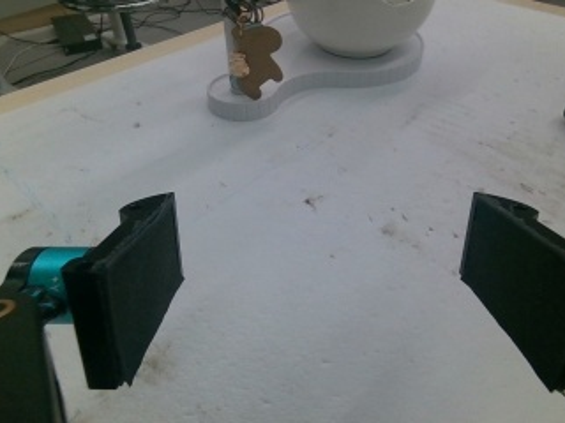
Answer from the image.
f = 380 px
How far from the camera would you say the small brown figure-shaped charm at pixel (253,67) is? (Unit: centimeters) Round it.
The small brown figure-shaped charm at pixel (253,67) is at a depth of 28 cm.
camera distance: pixel (295,268) less than pixel (237,362)?
no
In three-dimensional space, how far apart are the small brown figure-shaped charm at pixel (253,67) and pixel (290,275)? (Unit: centimeters) Round it.
The small brown figure-shaped charm at pixel (253,67) and pixel (290,275) sit about 16 cm from each other.
How far is it from pixel (384,205) over to pixel (237,362)? (Unit: centimeters) Round it.
The straight-line distance between pixel (384,205) and pixel (237,362) is 13 cm.
Would you say pixel (212,230) lies more than 50 cm from where the camera is?
no
